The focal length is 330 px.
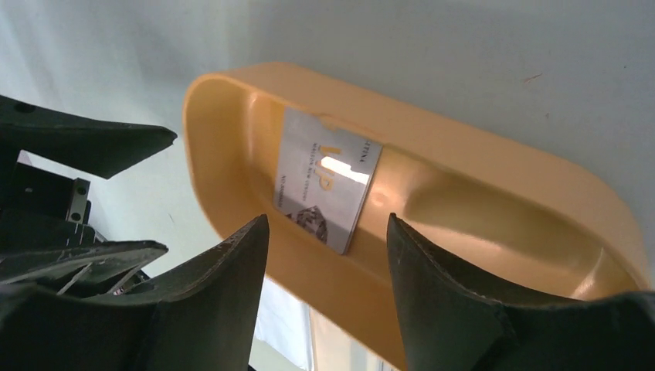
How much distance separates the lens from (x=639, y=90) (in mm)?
94

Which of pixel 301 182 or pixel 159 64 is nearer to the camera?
pixel 301 182

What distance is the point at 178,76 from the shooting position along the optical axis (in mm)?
224

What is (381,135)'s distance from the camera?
0.101 meters

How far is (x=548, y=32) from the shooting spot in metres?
0.100

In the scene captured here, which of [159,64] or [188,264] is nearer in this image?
[188,264]

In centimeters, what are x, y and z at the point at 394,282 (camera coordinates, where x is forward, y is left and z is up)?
(13.0, -2.5, -3.8)

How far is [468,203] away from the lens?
0.440ft

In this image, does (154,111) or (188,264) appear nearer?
(188,264)

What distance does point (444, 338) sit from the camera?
7.5 cm

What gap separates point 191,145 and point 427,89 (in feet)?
0.380

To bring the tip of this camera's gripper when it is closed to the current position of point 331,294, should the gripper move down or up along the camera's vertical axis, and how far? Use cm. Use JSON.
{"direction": "down", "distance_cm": 3.8}

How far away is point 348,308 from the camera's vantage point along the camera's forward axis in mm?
163

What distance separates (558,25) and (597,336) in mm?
96

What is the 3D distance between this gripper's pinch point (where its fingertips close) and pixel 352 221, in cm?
2.5

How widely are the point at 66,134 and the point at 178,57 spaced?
8.0cm

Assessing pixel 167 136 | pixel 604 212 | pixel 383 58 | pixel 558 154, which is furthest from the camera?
pixel 167 136

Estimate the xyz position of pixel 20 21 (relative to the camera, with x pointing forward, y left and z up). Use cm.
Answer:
(35.4, 33.1, 17.6)

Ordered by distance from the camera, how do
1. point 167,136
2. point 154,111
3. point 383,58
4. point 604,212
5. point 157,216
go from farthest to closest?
point 157,216 > point 154,111 > point 167,136 > point 383,58 > point 604,212

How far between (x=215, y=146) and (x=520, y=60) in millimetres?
144

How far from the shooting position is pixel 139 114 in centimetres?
28.1

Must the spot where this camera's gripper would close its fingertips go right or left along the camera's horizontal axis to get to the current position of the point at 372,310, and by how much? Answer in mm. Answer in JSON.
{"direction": "right", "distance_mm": 22}

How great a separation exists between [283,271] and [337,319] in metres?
0.039

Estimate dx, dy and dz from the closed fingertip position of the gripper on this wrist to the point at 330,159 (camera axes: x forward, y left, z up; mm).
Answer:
(12, -2, 29)

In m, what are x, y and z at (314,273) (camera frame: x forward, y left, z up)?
(0.179, 0.008, -0.047)

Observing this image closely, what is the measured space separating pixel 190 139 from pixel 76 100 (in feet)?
0.950

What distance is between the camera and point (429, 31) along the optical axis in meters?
0.120
